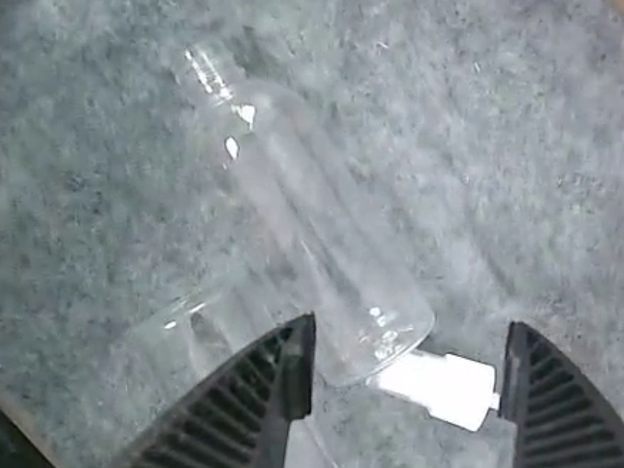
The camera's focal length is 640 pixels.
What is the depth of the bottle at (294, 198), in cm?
22.1
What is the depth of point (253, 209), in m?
0.225
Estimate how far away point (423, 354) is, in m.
0.228
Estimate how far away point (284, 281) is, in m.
0.228
